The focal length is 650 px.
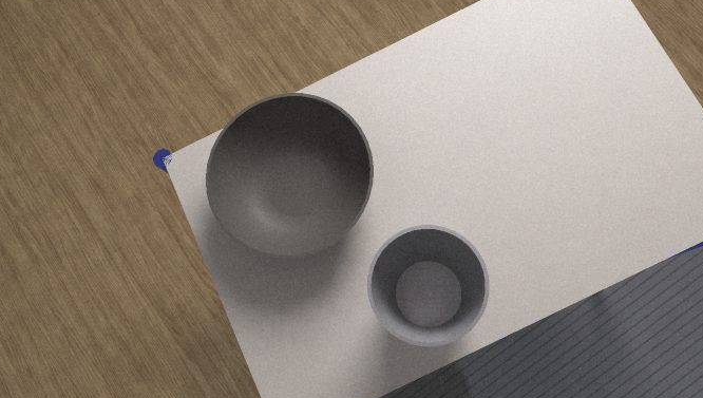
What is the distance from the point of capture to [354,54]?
6.631ft

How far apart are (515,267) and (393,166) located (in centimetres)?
13.9

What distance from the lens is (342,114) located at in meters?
0.560

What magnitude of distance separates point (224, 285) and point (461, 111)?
0.267m

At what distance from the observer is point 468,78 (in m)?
0.598

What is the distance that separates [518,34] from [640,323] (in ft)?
2.320

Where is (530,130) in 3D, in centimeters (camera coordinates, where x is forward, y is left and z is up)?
(58.0, -15.9, 6.1)

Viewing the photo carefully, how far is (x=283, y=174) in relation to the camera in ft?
1.951

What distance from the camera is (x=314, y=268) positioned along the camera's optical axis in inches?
22.68

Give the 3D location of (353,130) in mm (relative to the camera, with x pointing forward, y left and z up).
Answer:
(563, -1, 59)

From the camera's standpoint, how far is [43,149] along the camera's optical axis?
81.93 inches

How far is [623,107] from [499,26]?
0.434ft

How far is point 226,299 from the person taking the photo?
22.82 inches

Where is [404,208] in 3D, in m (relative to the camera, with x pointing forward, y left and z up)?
(0.578, -0.047, -0.009)

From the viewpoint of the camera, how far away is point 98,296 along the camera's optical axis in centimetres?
195.0

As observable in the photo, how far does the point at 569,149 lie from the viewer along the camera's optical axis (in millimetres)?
572

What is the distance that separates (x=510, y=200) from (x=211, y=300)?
1.476 metres
